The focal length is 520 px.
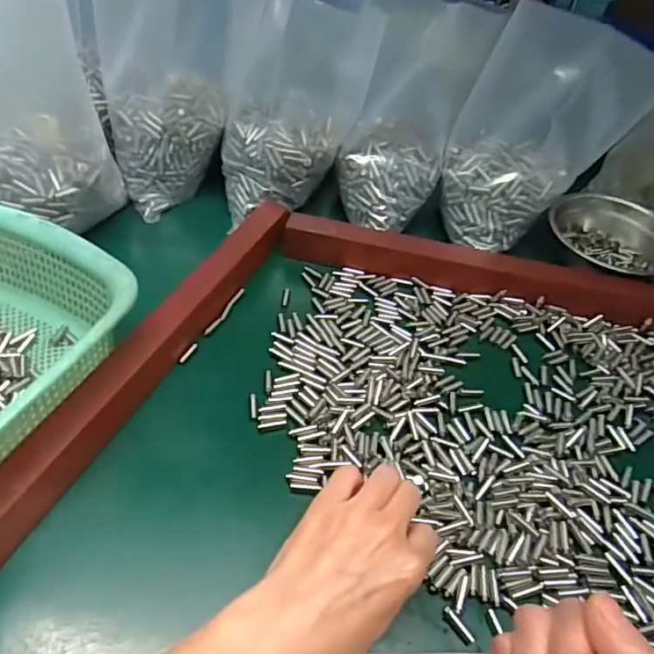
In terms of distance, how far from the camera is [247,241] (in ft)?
1.53

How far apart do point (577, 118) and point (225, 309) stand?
355 millimetres

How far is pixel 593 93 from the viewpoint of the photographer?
45.1cm

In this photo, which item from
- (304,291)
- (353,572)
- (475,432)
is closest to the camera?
(353,572)

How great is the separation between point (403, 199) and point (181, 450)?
1.046ft

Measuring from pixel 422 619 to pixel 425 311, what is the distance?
251mm

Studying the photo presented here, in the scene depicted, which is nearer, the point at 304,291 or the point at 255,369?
the point at 255,369

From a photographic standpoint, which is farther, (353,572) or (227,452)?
(227,452)

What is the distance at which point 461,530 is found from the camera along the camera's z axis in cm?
32.9

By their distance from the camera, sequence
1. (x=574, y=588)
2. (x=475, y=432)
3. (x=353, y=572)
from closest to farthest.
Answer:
(x=353, y=572)
(x=574, y=588)
(x=475, y=432)

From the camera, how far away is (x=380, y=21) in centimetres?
43.1

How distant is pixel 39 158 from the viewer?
17.25 inches

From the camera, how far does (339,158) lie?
0.52 m

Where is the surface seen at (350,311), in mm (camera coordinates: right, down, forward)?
(21, -14, 464)

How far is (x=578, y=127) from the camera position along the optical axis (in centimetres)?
47.4

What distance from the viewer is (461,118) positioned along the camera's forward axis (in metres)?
0.49

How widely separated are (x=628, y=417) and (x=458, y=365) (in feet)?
0.43

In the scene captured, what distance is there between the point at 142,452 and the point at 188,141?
0.31 metres

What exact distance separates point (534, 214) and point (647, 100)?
0.13 meters

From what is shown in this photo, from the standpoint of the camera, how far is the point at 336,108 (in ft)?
1.71

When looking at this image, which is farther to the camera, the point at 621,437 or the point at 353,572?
the point at 621,437

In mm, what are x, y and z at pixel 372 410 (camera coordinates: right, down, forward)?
(34, 62, 390)

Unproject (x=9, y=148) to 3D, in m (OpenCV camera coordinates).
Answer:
(-0.275, -0.155, 0.440)
